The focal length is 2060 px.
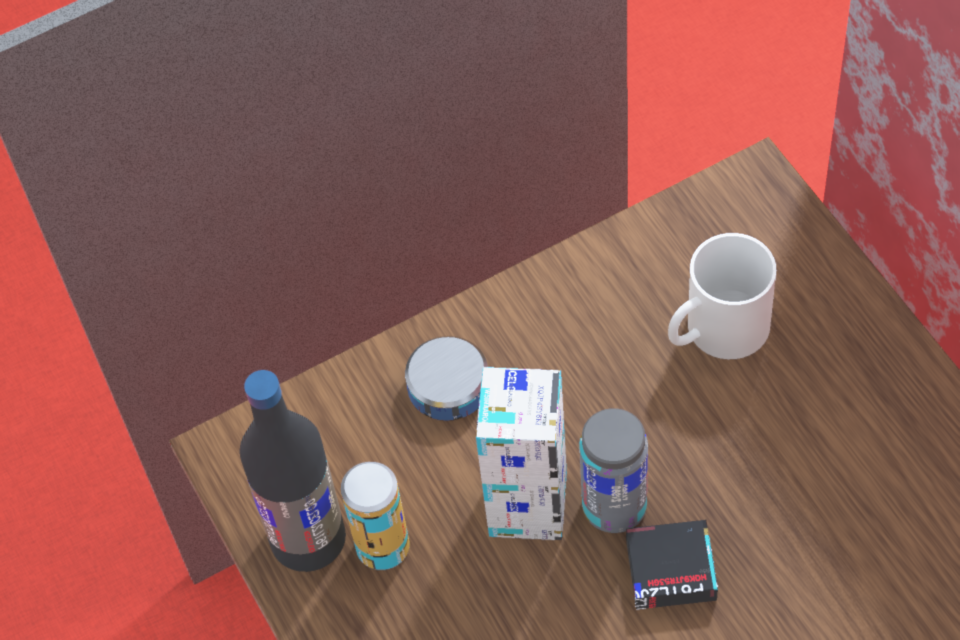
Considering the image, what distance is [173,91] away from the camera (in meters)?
2.205

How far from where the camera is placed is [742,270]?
2125 millimetres

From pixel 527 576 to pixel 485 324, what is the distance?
0.293m

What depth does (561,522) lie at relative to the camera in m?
2.002

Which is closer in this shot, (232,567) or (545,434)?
(545,434)

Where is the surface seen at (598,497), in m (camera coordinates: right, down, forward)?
(0.113, 0.169, 1.964)

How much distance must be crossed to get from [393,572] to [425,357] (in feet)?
0.749

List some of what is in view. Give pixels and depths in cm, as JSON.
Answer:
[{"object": "jar", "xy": [614, 470], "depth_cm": 191.6}, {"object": "bottle", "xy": [290, 480], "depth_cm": 186.6}]

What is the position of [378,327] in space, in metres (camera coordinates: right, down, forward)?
(-0.137, 0.010, 2.775)

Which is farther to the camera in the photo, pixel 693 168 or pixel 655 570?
pixel 693 168

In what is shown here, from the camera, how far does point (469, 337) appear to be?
7.074 feet

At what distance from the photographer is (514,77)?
250.2cm

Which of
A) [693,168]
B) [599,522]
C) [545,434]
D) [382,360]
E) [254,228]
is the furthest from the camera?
[693,168]

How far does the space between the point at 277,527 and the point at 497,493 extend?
0.691ft

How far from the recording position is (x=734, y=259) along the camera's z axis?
2112 mm

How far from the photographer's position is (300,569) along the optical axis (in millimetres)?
2021

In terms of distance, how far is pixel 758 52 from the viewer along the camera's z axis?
352.0 centimetres

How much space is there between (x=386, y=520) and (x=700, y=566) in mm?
305
